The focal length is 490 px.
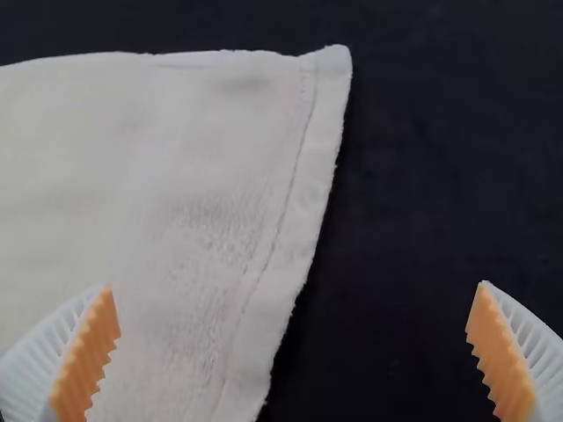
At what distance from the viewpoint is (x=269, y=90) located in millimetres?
190

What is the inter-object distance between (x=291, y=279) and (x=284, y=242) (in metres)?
0.01

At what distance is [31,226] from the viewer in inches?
7.35

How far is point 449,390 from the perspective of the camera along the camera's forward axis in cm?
12.9

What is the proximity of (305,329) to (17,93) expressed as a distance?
8.58 inches

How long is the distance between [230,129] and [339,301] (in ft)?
0.26

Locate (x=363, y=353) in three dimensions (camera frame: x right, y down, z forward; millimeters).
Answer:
(23, 40, 140)

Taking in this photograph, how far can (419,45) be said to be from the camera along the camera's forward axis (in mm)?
187

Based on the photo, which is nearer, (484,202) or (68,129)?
(484,202)

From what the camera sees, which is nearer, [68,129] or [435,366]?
[435,366]

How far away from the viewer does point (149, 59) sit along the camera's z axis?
0.720ft

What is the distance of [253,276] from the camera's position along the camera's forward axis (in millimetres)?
157

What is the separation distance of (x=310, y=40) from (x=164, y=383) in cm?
15.3

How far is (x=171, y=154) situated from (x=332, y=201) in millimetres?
67

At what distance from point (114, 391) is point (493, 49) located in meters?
0.20

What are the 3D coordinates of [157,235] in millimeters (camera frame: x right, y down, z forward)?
(-47, 5, 170)

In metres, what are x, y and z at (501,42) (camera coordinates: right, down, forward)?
(0.094, -0.078, 0.179)

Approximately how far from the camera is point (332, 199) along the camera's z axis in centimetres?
16.6

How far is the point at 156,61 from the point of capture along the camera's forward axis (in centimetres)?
21.7

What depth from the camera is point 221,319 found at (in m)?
0.15
